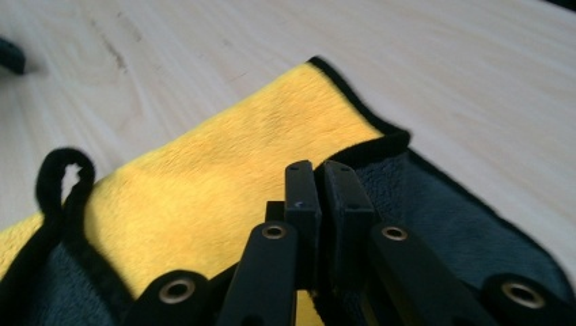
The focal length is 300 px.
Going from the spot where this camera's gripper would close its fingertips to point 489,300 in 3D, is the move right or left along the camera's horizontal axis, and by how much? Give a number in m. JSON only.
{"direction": "right", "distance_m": 0.028}

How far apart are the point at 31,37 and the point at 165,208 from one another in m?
0.24

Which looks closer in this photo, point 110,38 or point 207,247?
point 207,247

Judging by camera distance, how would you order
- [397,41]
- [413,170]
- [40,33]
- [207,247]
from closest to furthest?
[207,247], [413,170], [397,41], [40,33]

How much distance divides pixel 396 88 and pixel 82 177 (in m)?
0.20

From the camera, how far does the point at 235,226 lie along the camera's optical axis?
0.476 ft

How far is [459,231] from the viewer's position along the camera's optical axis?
0.13 metres

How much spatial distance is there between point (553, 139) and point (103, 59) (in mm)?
328

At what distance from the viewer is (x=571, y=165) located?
16.8 centimetres

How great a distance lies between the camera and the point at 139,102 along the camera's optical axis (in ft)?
0.69

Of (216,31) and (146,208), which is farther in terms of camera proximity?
(216,31)

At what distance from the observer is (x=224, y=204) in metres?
0.15

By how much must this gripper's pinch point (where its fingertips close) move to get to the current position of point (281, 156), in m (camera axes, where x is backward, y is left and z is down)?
(-0.054, 0.012, -0.010)

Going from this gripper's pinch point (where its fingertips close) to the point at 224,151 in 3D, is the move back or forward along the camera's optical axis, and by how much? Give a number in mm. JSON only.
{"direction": "forward", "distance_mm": 51}

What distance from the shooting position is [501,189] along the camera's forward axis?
161 millimetres

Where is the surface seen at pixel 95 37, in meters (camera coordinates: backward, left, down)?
(-0.261, 0.171, -0.112)

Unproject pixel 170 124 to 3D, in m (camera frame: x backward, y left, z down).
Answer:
(-0.197, 0.078, -0.026)

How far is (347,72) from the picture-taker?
221 mm

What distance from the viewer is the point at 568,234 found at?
0.15 metres

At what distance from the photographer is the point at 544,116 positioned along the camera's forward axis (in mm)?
191

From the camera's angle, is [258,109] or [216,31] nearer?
[258,109]

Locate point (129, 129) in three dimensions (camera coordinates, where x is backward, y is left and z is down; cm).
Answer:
(-19.5, 10.5, -2.2)

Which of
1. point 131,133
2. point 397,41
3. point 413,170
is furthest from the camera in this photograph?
point 397,41

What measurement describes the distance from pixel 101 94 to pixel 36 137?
0.164 ft

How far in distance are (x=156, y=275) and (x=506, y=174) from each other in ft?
0.63

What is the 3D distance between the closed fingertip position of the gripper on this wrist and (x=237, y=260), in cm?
5.5

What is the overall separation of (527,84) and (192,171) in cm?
23.5
